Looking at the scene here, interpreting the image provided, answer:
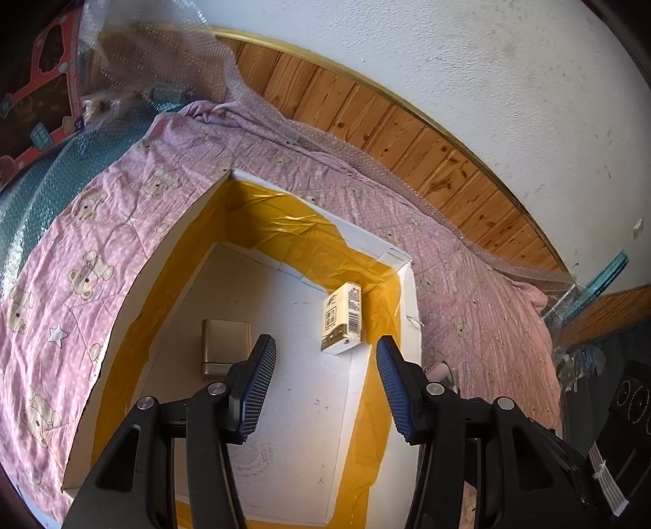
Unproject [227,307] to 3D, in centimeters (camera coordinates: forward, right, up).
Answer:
(27.1, -11.3, -3.7)

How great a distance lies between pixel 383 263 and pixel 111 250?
13.45 inches

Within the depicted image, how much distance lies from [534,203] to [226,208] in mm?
817

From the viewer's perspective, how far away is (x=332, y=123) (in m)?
0.508

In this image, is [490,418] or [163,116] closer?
[490,418]

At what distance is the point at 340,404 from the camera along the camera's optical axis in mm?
268

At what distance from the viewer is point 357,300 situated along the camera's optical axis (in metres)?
0.294

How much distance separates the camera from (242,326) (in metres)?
0.222

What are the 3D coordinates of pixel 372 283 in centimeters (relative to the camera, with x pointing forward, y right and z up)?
(31.4, 6.0, -0.9)

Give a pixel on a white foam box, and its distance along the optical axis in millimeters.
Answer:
[368,238], 265 millimeters

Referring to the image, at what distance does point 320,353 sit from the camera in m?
0.294

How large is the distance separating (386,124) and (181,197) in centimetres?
45.9

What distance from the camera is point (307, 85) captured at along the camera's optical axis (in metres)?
0.438

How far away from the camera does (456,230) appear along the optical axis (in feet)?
2.205

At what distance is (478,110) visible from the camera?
0.408 m

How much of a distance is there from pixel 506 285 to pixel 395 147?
62.8 centimetres

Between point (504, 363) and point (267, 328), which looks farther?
point (504, 363)

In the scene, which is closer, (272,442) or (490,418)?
(490,418)

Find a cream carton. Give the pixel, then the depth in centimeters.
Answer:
(344, 322), 27.0 centimeters

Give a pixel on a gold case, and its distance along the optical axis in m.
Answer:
[226,346], 0.204 m
